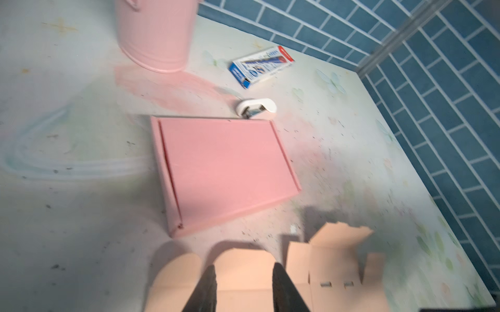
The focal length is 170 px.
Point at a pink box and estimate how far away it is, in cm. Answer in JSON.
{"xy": [228, 174], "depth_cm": 18.3}
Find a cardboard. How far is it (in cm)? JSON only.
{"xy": [322, 261], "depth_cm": 24.5}
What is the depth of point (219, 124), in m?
0.20
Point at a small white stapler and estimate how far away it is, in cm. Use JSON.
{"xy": [259, 108], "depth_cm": 28.5}
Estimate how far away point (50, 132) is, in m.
0.17
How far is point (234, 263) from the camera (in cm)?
18.8
